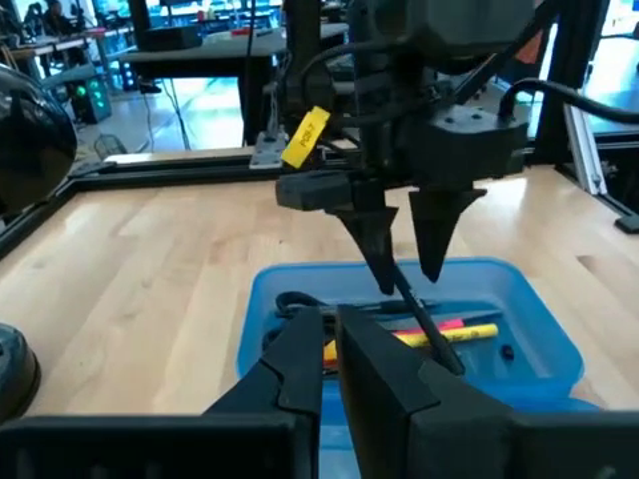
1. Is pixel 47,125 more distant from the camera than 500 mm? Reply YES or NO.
NO.
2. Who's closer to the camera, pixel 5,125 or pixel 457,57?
Pixel 457,57.
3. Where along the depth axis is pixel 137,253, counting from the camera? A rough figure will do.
Roughly 499 mm.
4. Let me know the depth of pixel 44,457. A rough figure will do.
Roughly 34 mm.
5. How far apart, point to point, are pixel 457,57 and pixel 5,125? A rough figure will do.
Roughly 318 mm.
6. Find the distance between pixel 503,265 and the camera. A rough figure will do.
Roughly 375 mm.
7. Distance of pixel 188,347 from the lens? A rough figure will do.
Roughly 358 mm.
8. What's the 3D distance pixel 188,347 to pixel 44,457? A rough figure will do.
Roughly 344 mm.
